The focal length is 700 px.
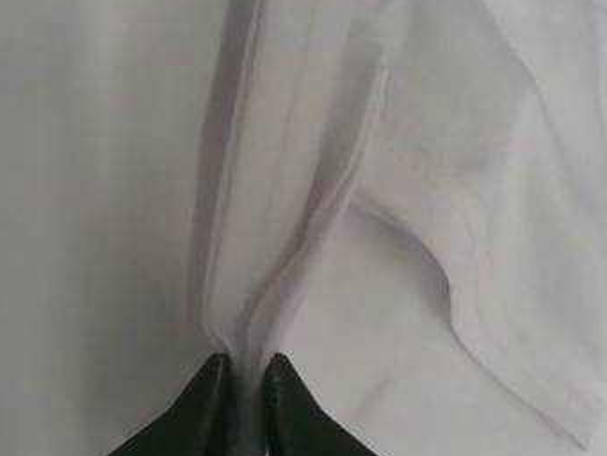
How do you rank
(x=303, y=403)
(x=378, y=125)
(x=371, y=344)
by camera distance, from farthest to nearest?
(x=371, y=344)
(x=378, y=125)
(x=303, y=403)

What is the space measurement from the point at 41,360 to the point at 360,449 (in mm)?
107

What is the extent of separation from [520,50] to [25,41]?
0.131m

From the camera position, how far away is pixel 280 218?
0.526ft

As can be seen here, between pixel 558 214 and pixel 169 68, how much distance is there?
0.402ft

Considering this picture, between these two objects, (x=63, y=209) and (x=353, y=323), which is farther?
(x=353, y=323)

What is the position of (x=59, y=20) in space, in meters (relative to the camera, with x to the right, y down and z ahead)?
(-0.056, -0.047, 0.159)

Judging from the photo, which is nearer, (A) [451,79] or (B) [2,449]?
(B) [2,449]

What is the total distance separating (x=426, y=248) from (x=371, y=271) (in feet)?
0.054

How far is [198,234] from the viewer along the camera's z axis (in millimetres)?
181

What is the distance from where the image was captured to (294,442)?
0.092 m

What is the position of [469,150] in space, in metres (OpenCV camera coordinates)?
(0.044, -0.020, 0.192)

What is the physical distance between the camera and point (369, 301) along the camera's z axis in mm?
200

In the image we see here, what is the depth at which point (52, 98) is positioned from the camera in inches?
6.33

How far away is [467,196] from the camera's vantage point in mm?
194

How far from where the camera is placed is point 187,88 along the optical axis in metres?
0.171

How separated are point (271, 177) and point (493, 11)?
0.278 ft

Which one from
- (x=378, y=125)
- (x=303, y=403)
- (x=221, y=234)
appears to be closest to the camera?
(x=303, y=403)

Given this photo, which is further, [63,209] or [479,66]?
[479,66]

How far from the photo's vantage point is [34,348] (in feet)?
0.550

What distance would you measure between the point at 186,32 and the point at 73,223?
5.3 centimetres

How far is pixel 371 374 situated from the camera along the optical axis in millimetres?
205

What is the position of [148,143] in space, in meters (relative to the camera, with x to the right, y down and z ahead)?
(-0.038, -0.021, 0.171)
